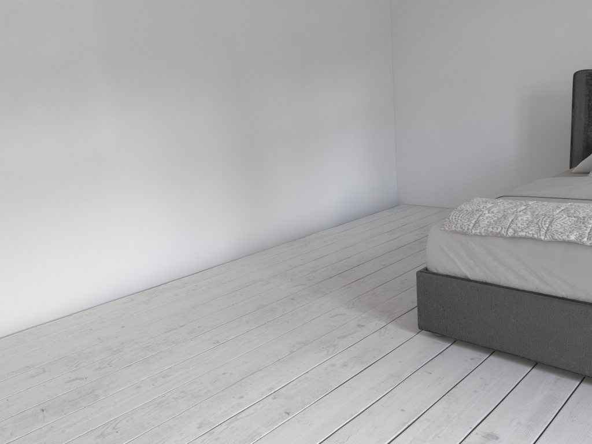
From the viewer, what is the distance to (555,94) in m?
4.08

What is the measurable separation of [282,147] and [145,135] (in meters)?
1.21

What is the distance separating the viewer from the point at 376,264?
3446 millimetres

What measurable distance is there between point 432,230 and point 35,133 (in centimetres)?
217

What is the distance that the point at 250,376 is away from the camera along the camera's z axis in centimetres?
213

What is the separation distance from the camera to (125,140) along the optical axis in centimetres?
318

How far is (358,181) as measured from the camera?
4872mm

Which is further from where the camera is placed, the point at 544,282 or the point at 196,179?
the point at 196,179

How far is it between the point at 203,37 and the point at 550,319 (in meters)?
2.77

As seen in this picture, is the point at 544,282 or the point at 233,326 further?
the point at 233,326

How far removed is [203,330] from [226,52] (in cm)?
204

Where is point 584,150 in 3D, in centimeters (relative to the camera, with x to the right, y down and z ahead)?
(200, -48, 356)

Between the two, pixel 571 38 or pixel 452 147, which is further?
pixel 452 147

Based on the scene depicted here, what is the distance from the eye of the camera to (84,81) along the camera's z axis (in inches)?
117

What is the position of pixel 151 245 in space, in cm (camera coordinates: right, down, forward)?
(-96, 17, 338)

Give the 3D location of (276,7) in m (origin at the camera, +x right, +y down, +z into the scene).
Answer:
(-0.15, -1.64, 3.94)

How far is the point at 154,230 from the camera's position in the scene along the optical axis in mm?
3386

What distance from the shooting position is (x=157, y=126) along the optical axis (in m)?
3.33

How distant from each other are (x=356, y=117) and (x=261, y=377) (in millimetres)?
3163

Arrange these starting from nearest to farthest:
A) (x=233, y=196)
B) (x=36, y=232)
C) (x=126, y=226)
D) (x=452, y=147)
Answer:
1. (x=36, y=232)
2. (x=126, y=226)
3. (x=233, y=196)
4. (x=452, y=147)

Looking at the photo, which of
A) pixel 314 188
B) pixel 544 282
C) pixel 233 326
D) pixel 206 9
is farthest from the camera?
pixel 314 188

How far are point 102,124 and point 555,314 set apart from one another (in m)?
2.59

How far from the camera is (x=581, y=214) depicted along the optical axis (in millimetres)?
1924
